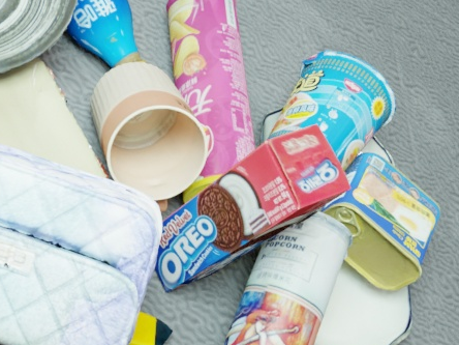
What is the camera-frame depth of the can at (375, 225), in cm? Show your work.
Edges: (340, 196), (420, 275)
Real span across the view ≈ 10.3 cm
Span in the image = √((420 - 340)² + (275 - 196)²) = 112 px
Focal length ≈ 950 px
Distance = focal length · real span / span in the image = 950 · 10.3 / 112 = 87.4 cm
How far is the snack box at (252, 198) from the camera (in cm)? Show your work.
Edges: (156, 269), (339, 160)
Real span across the view ≈ 16.7 cm
Span in the image = √((339 - 156)² + (269 - 160)²) = 213 px
Distance = focal length · real span / span in the image = 950 · 16.7 / 213 = 74.5 cm
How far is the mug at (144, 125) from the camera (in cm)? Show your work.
Edges: (105, 73), (183, 190)
Real span across the view ≈ 12.0 cm
Span in the image = √((183 - 105)² + (190 - 73)²) = 141 px
Distance = focal length · real span / span in the image = 950 · 12.0 / 141 = 80.9 cm
